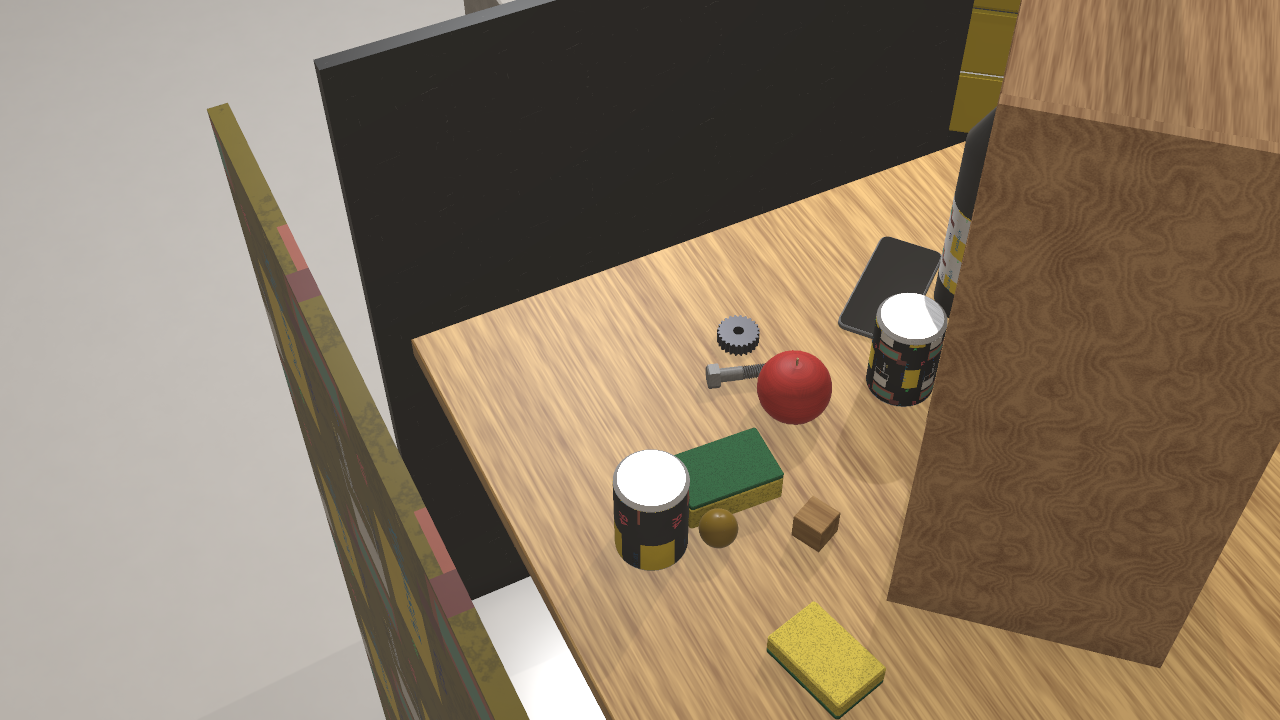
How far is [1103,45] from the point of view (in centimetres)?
101.2

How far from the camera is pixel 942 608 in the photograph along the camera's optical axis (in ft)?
4.663

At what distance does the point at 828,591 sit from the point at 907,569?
93 mm

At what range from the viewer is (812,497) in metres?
1.480

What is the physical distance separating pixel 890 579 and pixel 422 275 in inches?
27.93

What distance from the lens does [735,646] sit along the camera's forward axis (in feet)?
4.617

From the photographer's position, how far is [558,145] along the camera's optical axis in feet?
5.808

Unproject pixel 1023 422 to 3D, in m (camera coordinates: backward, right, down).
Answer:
(-1.192, 0.312, 0.051)

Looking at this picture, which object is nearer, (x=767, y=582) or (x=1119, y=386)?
(x=1119, y=386)

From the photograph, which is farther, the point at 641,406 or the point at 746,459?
the point at 641,406

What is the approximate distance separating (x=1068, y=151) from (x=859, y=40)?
941 millimetres

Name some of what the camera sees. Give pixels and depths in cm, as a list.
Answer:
- can [906, 349]: 152.4 cm
- bolt [730, 374]: 160.7 cm

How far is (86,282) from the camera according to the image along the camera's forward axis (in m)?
2.860

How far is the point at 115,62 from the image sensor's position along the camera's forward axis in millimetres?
3311

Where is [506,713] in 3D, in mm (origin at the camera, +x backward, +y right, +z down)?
(-947, -86, 228)

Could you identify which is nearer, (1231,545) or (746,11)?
(1231,545)

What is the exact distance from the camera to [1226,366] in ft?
3.554

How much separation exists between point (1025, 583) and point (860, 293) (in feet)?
1.505
